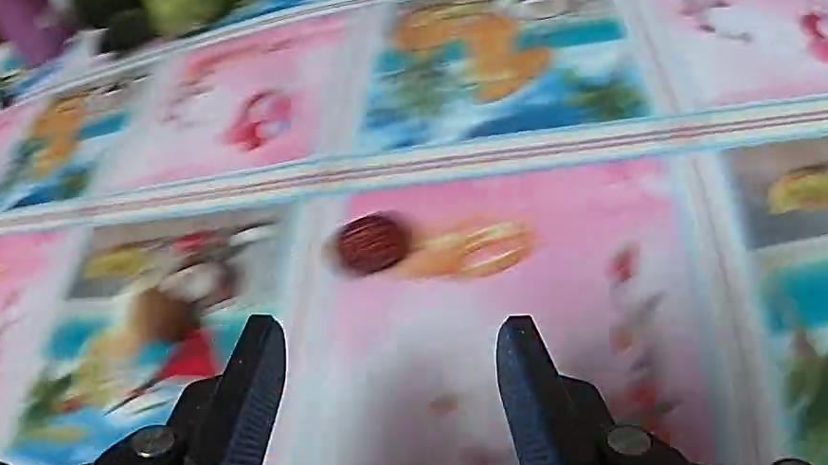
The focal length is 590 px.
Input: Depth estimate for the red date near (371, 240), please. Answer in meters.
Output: 0.215
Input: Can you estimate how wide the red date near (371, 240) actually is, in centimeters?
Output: 3.1
